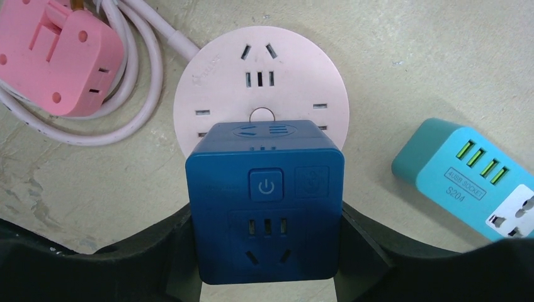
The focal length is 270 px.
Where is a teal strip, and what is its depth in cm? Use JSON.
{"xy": [466, 170], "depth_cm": 16.8}
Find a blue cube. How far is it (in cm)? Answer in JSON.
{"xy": [265, 188], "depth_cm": 10.1}
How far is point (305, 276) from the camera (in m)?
0.11
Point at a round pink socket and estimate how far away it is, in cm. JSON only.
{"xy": [261, 70], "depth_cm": 14.8}
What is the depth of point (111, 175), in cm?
19.0
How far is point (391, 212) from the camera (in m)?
0.21
